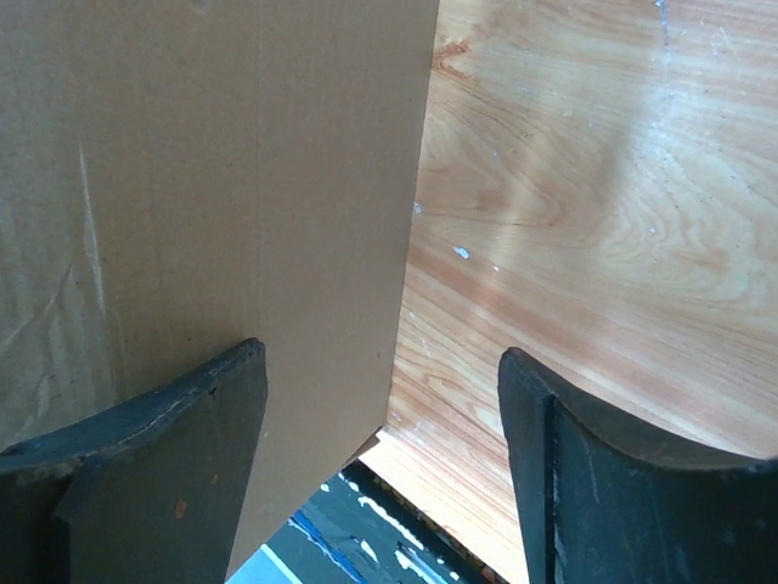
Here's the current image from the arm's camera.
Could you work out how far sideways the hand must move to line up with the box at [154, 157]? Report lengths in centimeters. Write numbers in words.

Left by four centimetres

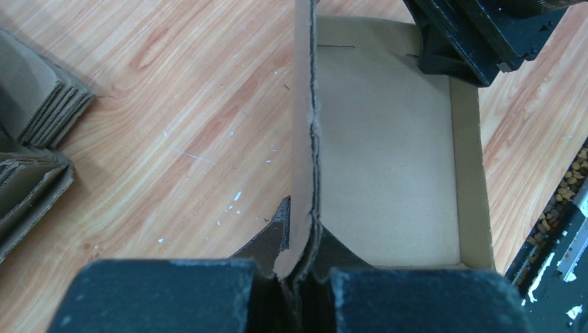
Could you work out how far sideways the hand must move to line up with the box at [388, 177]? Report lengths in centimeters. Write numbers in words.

Right by seven centimetres

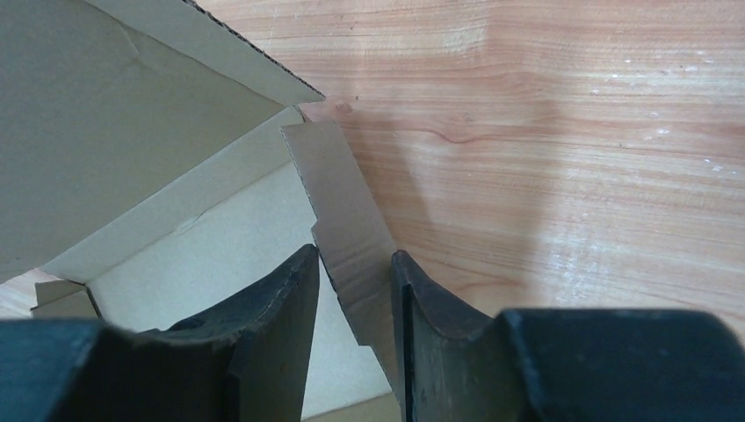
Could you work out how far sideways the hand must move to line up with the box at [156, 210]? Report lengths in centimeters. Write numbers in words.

Left by eleven centimetres

